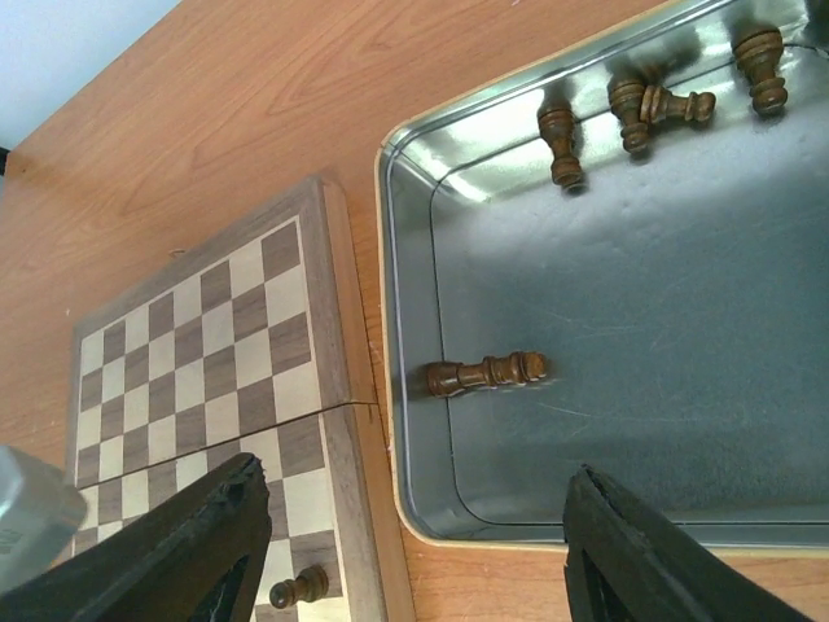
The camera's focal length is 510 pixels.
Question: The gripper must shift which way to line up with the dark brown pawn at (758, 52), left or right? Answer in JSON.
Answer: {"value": "right"}

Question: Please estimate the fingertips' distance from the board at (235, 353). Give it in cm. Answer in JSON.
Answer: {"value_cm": 24.5}

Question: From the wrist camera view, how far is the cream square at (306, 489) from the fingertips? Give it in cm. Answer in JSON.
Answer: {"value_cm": 18.6}

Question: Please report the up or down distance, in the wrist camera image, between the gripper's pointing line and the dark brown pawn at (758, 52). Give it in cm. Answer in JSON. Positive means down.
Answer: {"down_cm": -7.1}

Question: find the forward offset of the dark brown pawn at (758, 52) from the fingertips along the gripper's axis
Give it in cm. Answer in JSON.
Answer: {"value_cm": 15.2}

